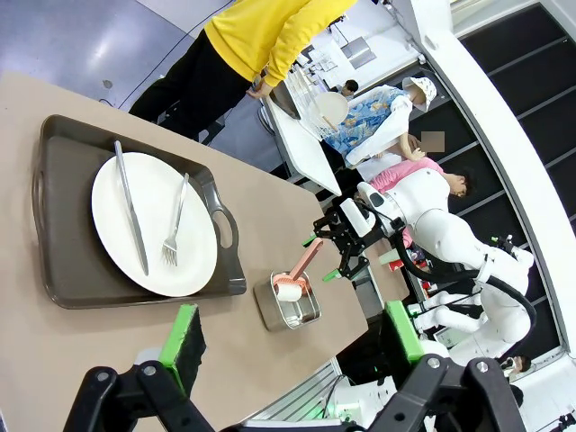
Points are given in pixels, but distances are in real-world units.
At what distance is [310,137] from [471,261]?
4.369 ft

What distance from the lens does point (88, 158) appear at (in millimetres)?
439

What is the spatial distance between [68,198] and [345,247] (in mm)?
515

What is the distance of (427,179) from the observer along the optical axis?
25.55 inches

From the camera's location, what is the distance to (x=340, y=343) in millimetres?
914

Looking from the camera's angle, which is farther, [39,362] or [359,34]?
[359,34]

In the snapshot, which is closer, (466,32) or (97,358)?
(97,358)

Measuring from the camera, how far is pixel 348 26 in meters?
5.315

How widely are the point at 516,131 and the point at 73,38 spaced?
16.987 feet

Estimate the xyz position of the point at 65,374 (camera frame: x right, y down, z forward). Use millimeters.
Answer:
(-249, 172, 277)

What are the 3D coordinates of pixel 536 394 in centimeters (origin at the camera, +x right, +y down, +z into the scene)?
(305.4, 212.3, 272.9)

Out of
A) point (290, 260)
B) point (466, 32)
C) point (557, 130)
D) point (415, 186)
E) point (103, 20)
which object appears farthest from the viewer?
point (466, 32)

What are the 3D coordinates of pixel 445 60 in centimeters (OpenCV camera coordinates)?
(257.8, -262.3, 446.5)

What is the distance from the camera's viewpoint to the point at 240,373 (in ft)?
1.713

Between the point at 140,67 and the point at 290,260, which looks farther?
the point at 140,67

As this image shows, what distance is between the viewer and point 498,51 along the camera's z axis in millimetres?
3940

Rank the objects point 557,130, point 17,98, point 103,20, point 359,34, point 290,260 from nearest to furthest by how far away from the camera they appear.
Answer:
1. point 17,98
2. point 290,260
3. point 103,20
4. point 557,130
5. point 359,34

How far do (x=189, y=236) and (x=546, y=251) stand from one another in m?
4.618

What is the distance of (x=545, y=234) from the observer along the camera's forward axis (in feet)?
11.218

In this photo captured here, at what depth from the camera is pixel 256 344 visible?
23.52 inches

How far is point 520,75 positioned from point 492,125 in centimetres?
104.2

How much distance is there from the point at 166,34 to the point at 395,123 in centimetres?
213.9

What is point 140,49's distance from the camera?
6.712ft
